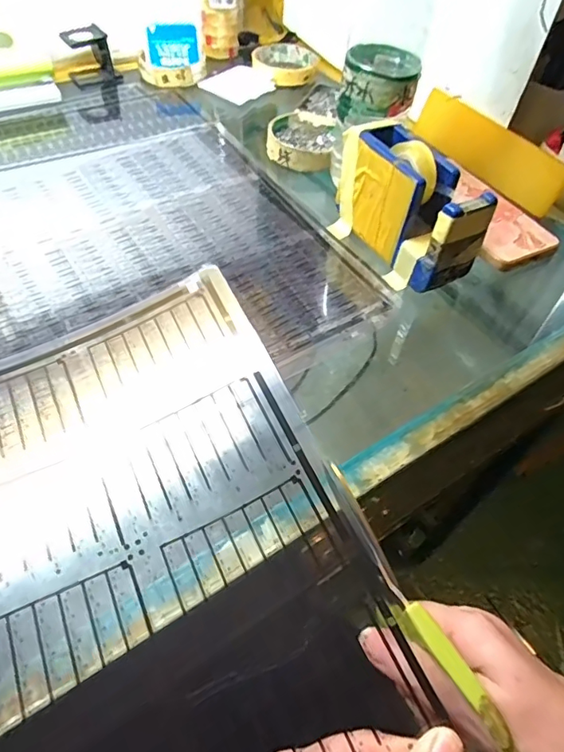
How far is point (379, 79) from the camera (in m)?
0.416
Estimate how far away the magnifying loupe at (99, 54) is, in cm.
59.3
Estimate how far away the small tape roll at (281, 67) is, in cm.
64.7
